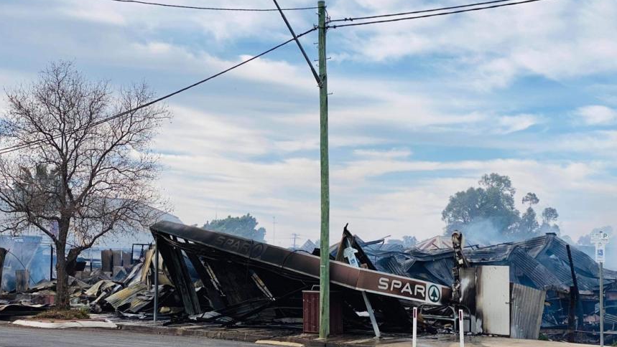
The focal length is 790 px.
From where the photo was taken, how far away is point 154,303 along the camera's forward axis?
2594 centimetres

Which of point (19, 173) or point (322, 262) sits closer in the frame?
point (322, 262)

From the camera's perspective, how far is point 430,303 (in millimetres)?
20899

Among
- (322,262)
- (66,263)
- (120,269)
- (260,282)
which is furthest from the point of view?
(120,269)

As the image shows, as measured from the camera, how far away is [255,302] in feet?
81.3

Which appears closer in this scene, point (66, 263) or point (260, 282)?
point (260, 282)

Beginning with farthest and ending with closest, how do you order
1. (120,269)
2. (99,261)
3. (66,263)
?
(99,261) → (120,269) → (66,263)

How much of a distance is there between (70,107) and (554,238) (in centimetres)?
2404

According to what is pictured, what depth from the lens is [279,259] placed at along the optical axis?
895 inches

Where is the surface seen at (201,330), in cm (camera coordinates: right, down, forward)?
(-316, 463, 2324)

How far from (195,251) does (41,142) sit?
345 inches

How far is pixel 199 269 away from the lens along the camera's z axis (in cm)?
2614

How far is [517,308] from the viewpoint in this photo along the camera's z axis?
21221 mm

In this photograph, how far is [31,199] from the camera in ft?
94.0

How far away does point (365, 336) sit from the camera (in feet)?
69.4

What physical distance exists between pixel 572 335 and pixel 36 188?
20.2 metres

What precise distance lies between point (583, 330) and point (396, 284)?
14065 millimetres

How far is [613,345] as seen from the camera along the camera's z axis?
2694 cm

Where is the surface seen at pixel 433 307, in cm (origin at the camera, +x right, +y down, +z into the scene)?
(382, 412, 2425)

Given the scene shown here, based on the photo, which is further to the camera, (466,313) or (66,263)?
(66,263)

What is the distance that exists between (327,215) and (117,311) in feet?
40.7

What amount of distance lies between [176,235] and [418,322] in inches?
319

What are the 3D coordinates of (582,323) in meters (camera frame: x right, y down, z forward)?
(10.74, 5.91, 31.20)
